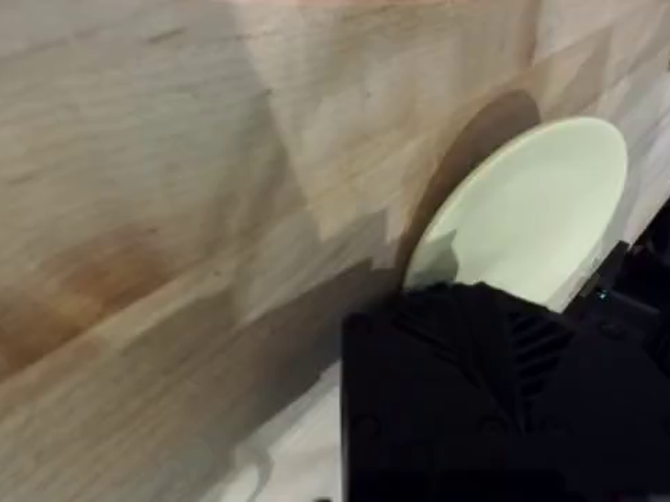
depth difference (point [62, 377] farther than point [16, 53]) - 2.7 cm
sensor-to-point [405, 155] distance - 15.9 cm
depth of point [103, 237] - 9.3 cm
